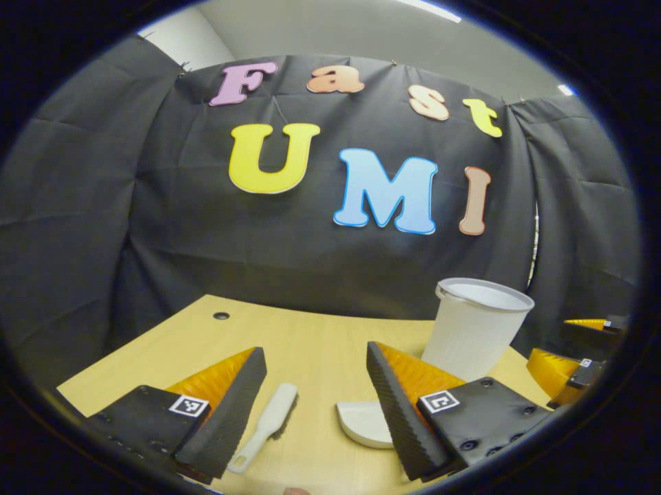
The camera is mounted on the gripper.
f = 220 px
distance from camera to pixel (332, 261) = 63.4 centimetres.
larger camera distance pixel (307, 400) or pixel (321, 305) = Pixel (321, 305).
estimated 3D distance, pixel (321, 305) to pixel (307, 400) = 37.3 centimetres.
